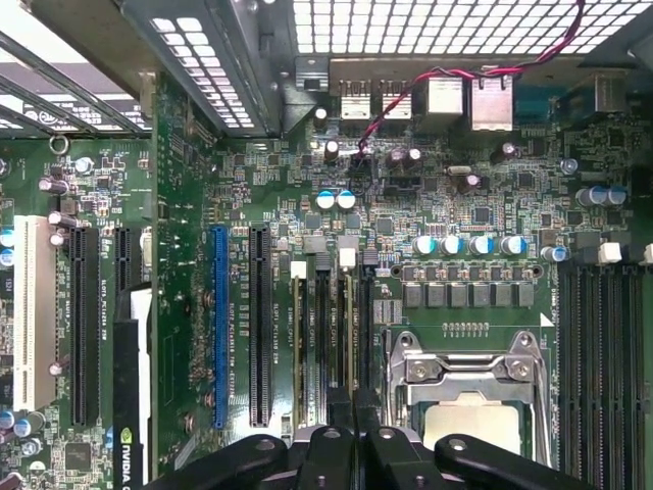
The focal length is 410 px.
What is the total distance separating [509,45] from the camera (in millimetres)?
147

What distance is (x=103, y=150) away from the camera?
0.625 feet

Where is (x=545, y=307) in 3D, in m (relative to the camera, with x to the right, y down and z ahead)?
(0.104, 0.027, 0.190)

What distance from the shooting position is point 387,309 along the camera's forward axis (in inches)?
7.46

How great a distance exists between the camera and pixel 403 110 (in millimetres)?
176

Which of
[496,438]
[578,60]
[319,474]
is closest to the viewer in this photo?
[319,474]

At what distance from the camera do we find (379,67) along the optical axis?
0.161 m

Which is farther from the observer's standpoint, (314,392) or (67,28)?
(314,392)

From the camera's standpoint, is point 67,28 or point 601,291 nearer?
point 67,28

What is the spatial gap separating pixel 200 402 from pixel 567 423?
0.166 meters

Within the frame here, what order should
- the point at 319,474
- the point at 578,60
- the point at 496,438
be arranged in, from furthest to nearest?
1. the point at 496,438
2. the point at 578,60
3. the point at 319,474

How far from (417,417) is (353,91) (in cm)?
14.9

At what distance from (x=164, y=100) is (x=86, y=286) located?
10.5 centimetres

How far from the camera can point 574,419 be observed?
187 millimetres

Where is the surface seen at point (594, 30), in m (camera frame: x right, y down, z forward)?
(0.093, -0.076, 0.138)

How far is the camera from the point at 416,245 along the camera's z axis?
0.184 m

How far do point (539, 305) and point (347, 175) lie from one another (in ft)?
0.360

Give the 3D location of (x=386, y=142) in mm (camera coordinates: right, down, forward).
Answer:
(29, -51, 190)

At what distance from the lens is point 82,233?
0.180 m

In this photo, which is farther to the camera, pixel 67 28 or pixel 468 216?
pixel 468 216

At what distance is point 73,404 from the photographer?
0.180 meters

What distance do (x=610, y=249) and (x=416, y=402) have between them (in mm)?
108
